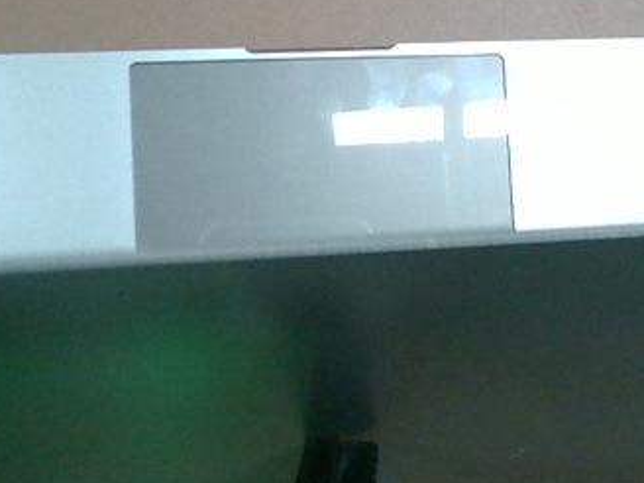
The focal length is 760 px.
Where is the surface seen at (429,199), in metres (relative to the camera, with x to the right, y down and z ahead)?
(0.039, -0.016, 0.274)

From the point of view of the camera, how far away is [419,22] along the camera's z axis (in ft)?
0.920

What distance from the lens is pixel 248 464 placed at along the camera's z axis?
0.165 meters

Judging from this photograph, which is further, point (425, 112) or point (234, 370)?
point (425, 112)

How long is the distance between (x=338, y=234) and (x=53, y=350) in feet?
0.495

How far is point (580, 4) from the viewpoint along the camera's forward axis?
0.282m

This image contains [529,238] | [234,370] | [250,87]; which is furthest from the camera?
[250,87]

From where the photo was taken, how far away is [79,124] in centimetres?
27.1

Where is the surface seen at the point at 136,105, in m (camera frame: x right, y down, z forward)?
(-0.065, -0.048, 0.272)

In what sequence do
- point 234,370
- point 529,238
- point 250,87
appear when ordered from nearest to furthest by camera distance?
point 529,238 → point 234,370 → point 250,87

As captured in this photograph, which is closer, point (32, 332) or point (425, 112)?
point (32, 332)

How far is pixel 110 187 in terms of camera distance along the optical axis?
0.271 metres

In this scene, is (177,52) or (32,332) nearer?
(32,332)

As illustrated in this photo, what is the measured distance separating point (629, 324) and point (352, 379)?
53 mm

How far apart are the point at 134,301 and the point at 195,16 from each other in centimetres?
17.9

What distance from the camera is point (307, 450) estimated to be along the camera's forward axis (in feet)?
0.521

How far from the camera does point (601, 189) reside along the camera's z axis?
0.908 feet

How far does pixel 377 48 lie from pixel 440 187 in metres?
0.057

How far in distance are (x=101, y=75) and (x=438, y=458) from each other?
0.180 meters

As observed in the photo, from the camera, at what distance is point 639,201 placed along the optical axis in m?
0.277

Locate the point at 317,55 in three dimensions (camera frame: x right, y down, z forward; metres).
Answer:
(-0.001, -0.068, 0.275)

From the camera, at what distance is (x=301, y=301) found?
12.7 cm

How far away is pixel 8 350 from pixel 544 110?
20.9 cm
